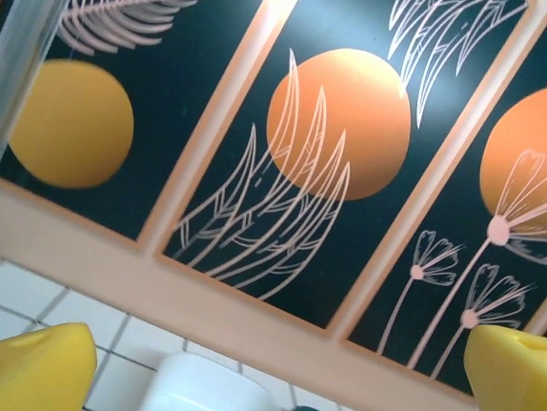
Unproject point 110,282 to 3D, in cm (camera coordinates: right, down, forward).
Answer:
(-25.5, 12.0, 58.5)

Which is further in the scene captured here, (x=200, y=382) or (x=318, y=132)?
(x=318, y=132)

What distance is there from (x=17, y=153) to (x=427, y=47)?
61.4 centimetres

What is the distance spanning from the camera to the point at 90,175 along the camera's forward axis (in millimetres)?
546

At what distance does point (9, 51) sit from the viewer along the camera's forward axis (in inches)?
18.21

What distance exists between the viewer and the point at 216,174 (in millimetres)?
567

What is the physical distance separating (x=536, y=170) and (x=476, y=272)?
200mm

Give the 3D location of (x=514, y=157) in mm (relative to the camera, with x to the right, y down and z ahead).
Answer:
(400, -79, 620)

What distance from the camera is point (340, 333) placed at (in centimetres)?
65.6

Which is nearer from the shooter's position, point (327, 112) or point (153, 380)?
point (153, 380)

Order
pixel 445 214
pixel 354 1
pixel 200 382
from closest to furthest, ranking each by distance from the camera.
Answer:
1. pixel 200 382
2. pixel 354 1
3. pixel 445 214

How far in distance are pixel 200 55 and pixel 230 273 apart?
0.329 metres

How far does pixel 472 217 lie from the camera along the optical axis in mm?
637

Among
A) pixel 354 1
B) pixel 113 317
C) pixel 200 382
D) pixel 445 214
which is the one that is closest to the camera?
pixel 200 382

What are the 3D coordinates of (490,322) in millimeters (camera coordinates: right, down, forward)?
(403, 218, 693)

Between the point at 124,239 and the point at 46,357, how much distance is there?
53.0 cm

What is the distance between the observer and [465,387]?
2.359 ft

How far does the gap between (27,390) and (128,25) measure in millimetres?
537

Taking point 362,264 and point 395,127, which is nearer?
point 395,127

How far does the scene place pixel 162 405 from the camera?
454 millimetres

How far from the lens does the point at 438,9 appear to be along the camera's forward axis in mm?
549

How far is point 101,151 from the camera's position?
53.9 cm

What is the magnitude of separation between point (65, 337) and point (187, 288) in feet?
1.766
